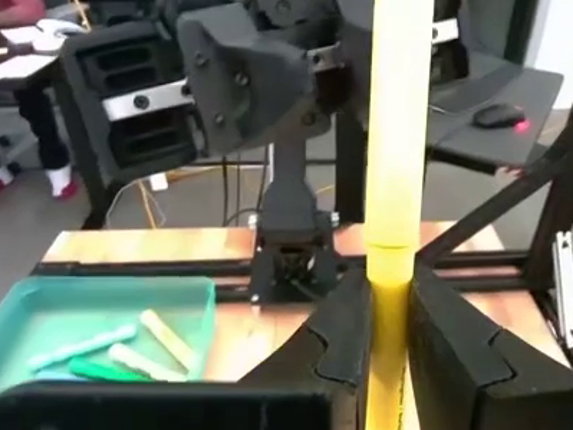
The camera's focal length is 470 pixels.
the spot at pixel <484, 223> camera depth: 59 cm
range to the spot at pixel <196, 173>: 256 cm
the spot at pixel <28, 0> z-depth: 234 cm
the spot at pixel <194, 179> vs the spot at pixel <385, 412> farther: the spot at pixel <194, 179>
farther one between the spot at pixel <365, 13> and the spot at pixel <272, 242>: the spot at pixel <272, 242>
